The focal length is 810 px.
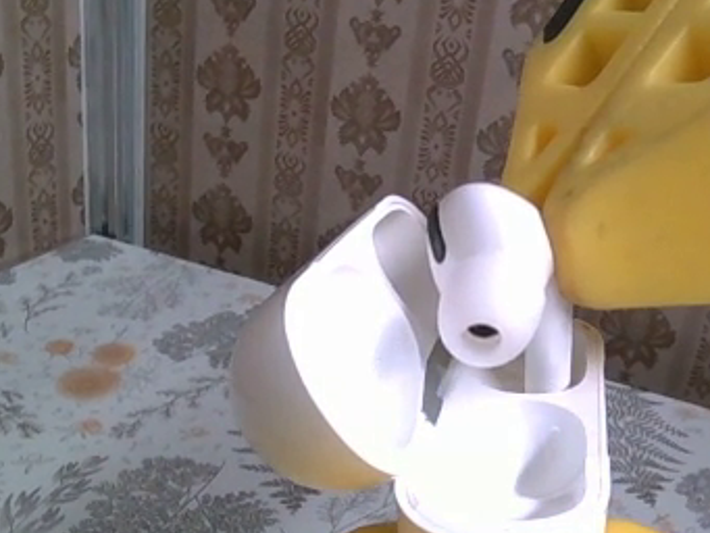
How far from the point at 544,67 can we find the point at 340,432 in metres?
0.068

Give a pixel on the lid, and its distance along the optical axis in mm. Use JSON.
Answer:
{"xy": [319, 371], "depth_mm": 74}

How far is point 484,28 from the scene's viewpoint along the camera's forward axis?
2.210 feet

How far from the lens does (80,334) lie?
648 mm

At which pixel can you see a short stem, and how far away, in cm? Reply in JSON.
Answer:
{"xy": [550, 344], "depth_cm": 9.8}

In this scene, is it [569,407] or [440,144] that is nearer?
[569,407]

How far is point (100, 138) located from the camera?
84.2 centimetres

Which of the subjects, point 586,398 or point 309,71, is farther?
point 309,71

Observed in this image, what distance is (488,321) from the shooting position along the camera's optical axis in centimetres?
9.0

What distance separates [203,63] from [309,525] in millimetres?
487

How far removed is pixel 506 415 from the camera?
95mm

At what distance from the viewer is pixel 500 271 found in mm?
90

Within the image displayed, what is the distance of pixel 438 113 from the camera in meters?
0.714

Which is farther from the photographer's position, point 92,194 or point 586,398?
point 92,194

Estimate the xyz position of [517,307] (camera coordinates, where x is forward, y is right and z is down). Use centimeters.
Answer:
(9.0, 1.8, 0.5)

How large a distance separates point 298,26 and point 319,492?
16.96 inches

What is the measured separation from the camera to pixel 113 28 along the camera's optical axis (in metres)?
0.801

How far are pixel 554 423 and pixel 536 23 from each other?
616mm

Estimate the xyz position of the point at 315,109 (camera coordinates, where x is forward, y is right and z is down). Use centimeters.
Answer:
(76.4, -3.4, -14.5)
